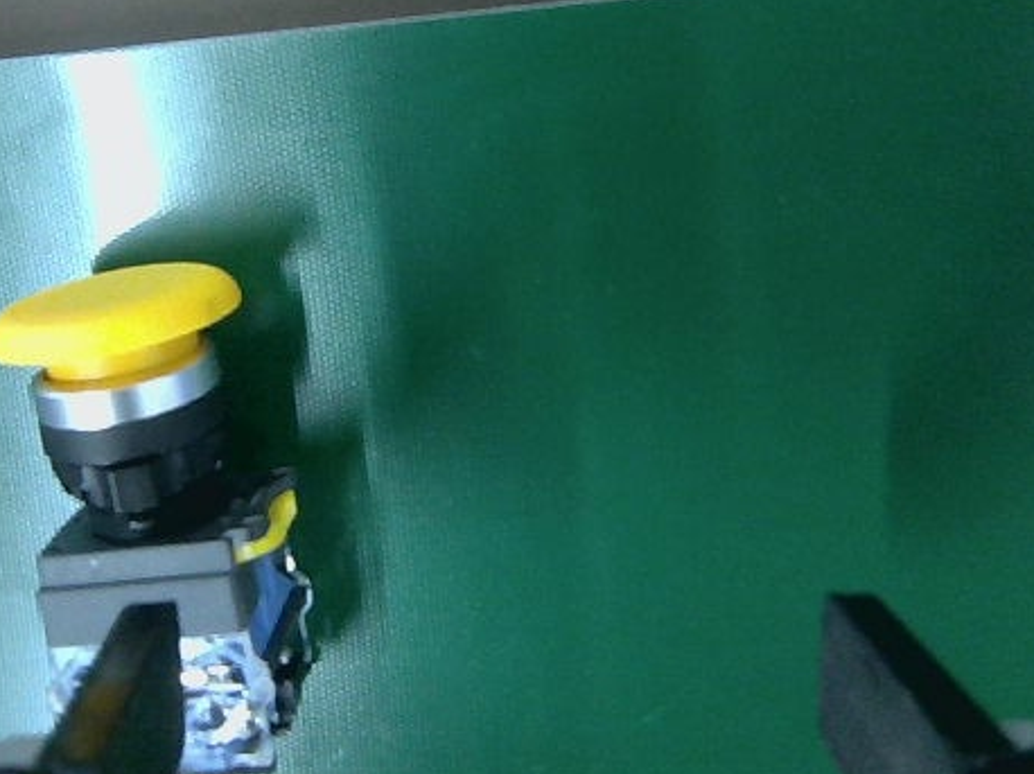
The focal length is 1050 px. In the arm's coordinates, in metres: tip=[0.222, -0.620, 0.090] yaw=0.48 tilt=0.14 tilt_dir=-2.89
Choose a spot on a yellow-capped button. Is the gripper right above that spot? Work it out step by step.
Yellow-capped button: at (134, 321)
Going straight down, the gripper lands at: (504, 561)
Offset right in the picture: about -0.053 m
Offset up in the picture: about 0.047 m
Picture right, in the arm's axes = (cos(yaw), sin(yaw)) = (cos(0.48), sin(0.48)) = (0.887, 0.462)
Picture up, in the arm's axes = (-sin(yaw), cos(yaw)) = (-0.462, 0.887)
Move = offset right * picture right + offset up * picture up = -0.053 * (0.887, 0.462) + 0.047 * (-0.462, 0.887) = (-0.069, 0.017) m
Target = tip + move = (0.222, -0.620) + (-0.069, 0.017) = (0.153, -0.603) m
Length of the move = sqrt((-0.069)^2 + 0.017^2) = 0.071 m
Lined up (within 0.02 m)? 0.071 >= 0.02, so no
